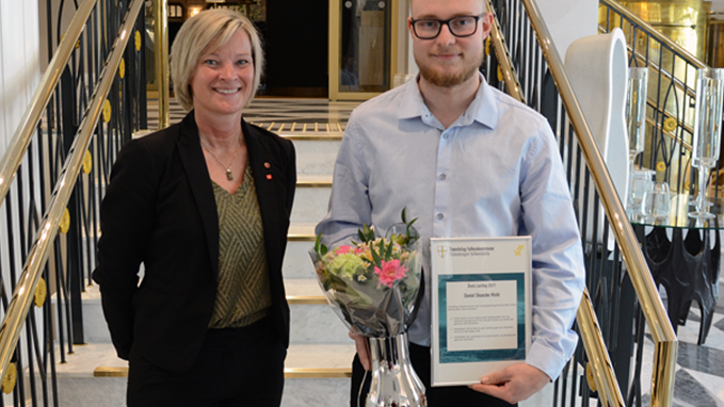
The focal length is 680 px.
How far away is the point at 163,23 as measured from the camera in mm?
4741

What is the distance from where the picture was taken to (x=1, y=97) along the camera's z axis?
2.60m

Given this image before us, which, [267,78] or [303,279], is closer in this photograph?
[303,279]

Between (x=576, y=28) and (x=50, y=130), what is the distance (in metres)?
2.89

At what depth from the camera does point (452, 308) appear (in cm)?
137

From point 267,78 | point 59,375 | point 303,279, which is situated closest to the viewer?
point 59,375

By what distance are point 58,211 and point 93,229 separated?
3.49ft

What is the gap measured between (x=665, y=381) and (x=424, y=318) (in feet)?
2.15

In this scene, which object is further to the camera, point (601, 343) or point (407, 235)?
point (601, 343)

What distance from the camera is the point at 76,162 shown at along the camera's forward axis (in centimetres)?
246

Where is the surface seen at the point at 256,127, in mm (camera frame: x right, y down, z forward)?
(-280, -202, 1801)

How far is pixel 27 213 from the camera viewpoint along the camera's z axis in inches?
119

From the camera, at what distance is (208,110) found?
5.30 ft

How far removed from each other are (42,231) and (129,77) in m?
1.74

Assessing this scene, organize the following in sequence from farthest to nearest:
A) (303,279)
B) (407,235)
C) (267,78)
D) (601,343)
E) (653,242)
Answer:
(267,78) > (653,242) > (303,279) > (601,343) > (407,235)

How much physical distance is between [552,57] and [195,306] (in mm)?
1770

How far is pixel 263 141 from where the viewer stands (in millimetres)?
1750

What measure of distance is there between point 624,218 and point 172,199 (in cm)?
127

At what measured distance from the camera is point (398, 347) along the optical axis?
1.33 meters

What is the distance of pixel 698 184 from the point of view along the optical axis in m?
3.43

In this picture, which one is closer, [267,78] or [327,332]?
[327,332]

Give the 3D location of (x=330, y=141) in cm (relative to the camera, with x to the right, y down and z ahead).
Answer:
(-19, -37, 409)

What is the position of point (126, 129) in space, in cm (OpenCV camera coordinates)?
(-128, -40, 366)
